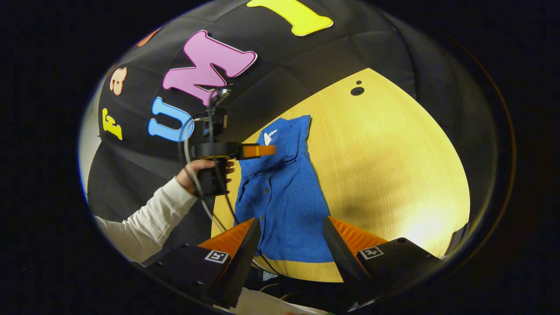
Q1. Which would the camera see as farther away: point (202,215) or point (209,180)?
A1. Point (202,215)

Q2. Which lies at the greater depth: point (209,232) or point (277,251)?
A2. Point (209,232)

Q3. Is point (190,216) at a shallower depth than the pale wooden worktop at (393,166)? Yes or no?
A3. No

